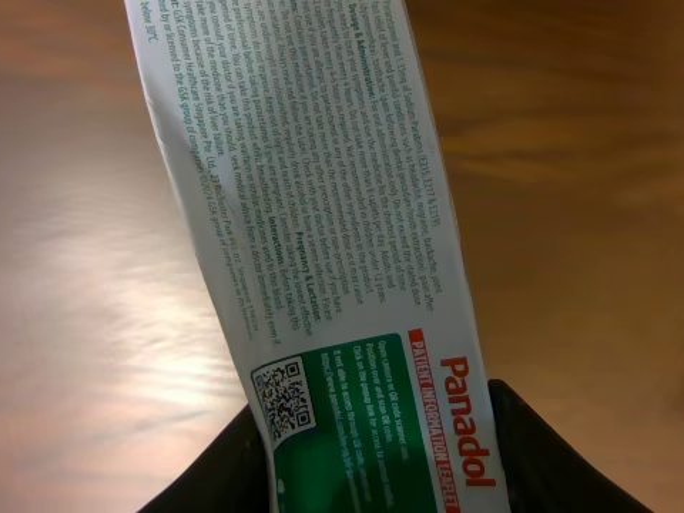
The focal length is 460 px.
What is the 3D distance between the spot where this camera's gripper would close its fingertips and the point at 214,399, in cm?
22.4

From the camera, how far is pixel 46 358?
263 mm

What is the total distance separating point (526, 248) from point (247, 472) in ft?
0.852

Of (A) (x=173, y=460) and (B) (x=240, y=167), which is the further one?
(A) (x=173, y=460)

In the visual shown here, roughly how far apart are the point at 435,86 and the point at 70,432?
29.0 centimetres

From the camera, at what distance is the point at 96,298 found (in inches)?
9.99

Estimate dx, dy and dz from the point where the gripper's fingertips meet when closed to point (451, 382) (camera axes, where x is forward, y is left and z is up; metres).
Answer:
(-0.019, -0.012, 0.014)

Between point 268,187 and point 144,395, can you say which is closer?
point 268,187

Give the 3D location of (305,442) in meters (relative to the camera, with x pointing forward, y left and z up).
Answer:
(0.077, 0.006, -0.031)

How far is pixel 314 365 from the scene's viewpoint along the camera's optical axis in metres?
0.078

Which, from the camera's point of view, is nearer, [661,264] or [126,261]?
[126,261]

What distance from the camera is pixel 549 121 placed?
10.09 inches

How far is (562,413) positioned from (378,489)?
34.2 centimetres

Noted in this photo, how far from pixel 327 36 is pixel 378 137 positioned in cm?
1.9

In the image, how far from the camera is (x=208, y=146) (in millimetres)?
80

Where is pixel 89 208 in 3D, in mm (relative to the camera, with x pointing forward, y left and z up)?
(234, 123, 24)

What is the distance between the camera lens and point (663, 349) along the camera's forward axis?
352 millimetres

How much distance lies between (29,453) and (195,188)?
0.292 m

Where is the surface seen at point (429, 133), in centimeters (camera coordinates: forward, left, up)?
(7.7, -1.5, 2.1)

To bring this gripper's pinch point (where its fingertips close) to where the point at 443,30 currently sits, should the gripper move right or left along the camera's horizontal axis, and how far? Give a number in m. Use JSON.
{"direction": "right", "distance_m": 0.045}

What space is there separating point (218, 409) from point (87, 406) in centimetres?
7.4

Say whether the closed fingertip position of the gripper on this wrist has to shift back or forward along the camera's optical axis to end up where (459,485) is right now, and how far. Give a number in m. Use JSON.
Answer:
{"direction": "back", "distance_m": 0.020}

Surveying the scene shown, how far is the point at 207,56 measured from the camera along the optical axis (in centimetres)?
8.0

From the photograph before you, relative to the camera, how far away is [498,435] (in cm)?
7.7

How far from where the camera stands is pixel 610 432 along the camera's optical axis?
15.00 inches

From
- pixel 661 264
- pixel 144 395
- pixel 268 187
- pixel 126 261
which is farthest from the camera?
pixel 661 264

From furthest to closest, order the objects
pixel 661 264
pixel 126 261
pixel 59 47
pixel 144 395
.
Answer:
1. pixel 661 264
2. pixel 144 395
3. pixel 126 261
4. pixel 59 47
